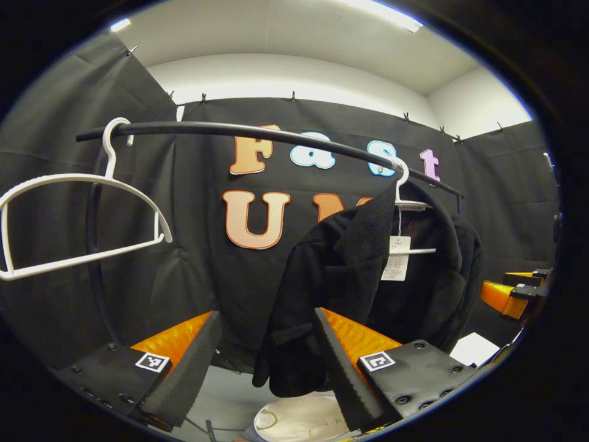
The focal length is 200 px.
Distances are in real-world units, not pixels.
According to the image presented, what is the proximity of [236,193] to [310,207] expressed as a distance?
0.41 metres

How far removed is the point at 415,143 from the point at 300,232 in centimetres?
108.6

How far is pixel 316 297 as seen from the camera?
334 millimetres

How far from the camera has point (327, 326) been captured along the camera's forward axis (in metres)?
0.11

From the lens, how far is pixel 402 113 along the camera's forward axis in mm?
1152

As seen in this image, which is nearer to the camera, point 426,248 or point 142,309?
point 426,248

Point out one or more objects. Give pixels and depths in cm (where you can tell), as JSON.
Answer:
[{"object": "laundry hamper", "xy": [298, 417]}, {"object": "black jacket", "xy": [359, 288], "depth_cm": 29.1}, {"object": "black rail", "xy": [254, 131], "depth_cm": 23.7}, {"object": "white hanger", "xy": [401, 174]}, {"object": "paper tag", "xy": [396, 260], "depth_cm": 32.8}]

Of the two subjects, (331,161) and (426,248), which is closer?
(426,248)

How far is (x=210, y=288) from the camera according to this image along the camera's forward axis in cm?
101.1

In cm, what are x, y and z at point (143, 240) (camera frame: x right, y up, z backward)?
(-72.0, -10.6, -73.4)

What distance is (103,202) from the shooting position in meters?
0.48

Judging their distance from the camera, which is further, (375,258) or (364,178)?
(364,178)

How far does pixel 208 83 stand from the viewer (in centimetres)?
101.3

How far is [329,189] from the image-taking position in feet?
3.43

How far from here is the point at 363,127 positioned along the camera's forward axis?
108.3 cm

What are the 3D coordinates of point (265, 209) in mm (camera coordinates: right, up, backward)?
(-154, 69, -1032)

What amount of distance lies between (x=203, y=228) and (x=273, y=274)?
49.8 centimetres

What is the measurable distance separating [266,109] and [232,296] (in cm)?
134.3
